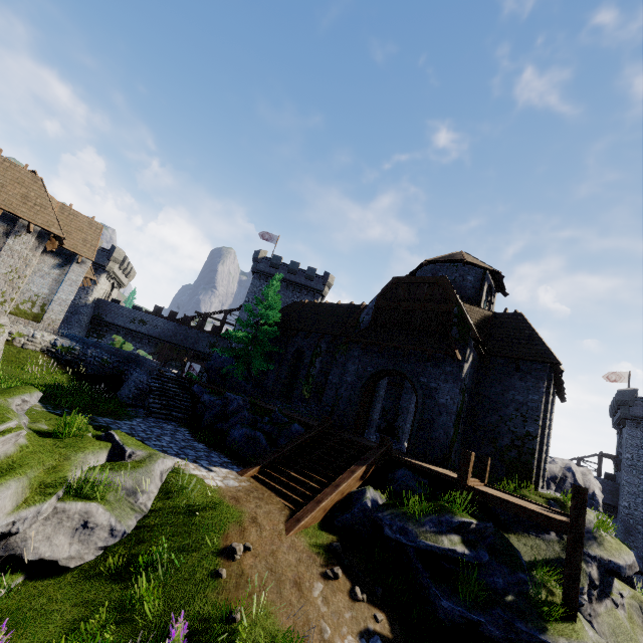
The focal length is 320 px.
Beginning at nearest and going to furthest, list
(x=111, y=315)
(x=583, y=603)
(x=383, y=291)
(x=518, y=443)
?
(x=583, y=603)
(x=518, y=443)
(x=383, y=291)
(x=111, y=315)

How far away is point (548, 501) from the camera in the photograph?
1257 cm

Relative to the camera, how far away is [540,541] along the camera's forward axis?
11344mm

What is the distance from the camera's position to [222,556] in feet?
23.9

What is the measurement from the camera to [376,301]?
61.0ft

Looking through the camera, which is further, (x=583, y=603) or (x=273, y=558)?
(x=583, y=603)

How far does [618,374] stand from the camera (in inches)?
1683

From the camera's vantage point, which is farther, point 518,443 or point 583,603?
point 518,443

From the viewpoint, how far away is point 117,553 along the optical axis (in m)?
6.81

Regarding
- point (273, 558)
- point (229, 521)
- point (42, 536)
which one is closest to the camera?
point (42, 536)

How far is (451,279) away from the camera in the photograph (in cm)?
2006

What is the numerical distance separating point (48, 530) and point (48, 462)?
1439 mm

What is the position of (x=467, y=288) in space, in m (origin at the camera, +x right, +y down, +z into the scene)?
(8.94, -2.00, 19.67)

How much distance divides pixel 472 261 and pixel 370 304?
24.2ft

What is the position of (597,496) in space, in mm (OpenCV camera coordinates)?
(15762, 10020, 18375)

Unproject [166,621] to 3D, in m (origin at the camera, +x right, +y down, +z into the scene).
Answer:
(-2.86, 5.52, 5.91)

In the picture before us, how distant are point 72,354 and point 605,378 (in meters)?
59.6

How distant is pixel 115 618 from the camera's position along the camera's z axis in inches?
229

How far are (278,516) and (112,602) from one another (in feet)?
13.4

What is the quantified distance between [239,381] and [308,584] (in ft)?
53.2

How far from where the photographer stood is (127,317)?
139 feet

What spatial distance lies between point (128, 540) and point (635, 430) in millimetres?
48910

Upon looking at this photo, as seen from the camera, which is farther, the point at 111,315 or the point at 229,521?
the point at 111,315
